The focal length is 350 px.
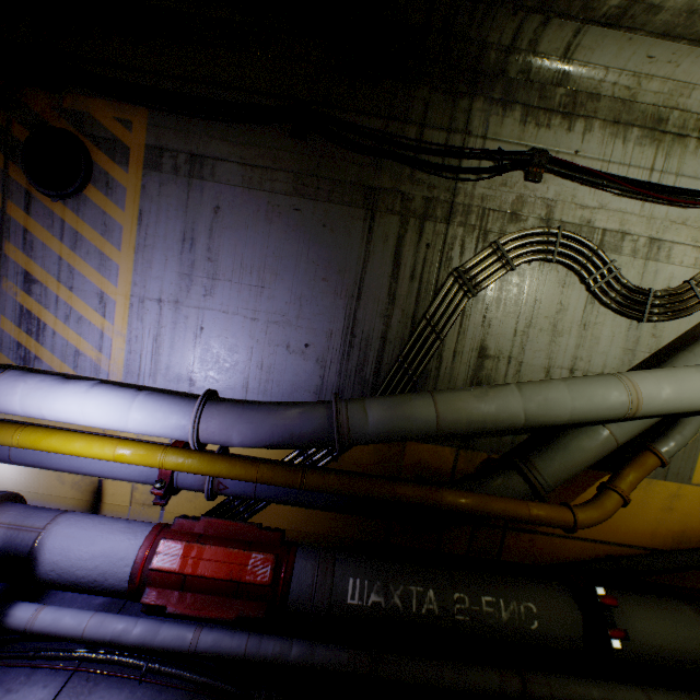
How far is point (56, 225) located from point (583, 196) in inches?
266

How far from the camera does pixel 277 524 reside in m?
4.95

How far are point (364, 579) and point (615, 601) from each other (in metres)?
2.69

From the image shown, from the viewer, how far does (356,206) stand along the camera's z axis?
14.7 feet

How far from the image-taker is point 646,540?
508cm

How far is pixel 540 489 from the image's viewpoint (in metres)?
4.09

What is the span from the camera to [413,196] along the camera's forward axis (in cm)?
448

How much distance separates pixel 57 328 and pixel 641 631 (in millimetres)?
7876

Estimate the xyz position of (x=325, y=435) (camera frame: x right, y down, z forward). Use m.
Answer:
(-0.25, 0.87, 3.56)

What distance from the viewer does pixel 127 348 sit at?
4.63m

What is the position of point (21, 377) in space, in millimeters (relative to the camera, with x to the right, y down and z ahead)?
(-3305, 280, 3520)

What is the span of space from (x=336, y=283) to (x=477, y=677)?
14.6 feet

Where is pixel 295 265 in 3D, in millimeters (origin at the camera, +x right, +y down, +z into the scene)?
(-703, -1101, 4547)

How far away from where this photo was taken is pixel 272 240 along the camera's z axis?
4.51 meters

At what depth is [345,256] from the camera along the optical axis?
455cm

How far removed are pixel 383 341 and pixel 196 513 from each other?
355 cm

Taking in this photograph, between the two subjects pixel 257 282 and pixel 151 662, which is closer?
pixel 151 662

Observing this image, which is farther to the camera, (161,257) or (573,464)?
(161,257)

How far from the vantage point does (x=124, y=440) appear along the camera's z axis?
12.4ft

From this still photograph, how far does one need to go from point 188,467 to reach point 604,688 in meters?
4.76

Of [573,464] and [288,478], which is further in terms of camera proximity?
[573,464]
